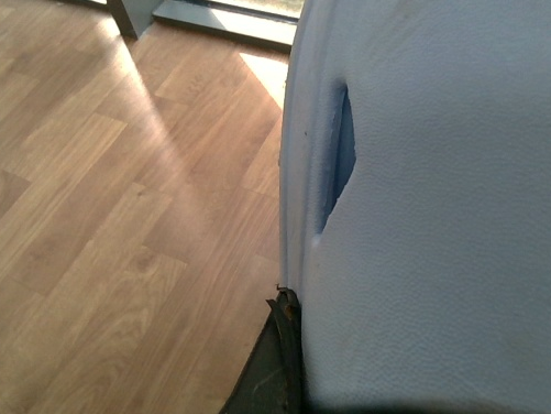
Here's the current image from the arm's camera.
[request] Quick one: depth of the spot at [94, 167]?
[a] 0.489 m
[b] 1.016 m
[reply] b
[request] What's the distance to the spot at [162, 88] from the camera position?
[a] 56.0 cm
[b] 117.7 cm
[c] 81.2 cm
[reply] b
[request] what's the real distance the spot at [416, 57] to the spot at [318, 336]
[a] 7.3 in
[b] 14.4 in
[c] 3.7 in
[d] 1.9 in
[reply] d
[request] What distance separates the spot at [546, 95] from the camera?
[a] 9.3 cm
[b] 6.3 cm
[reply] b
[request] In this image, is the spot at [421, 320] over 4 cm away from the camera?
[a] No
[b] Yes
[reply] b
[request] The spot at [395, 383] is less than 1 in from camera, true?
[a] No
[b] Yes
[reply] a
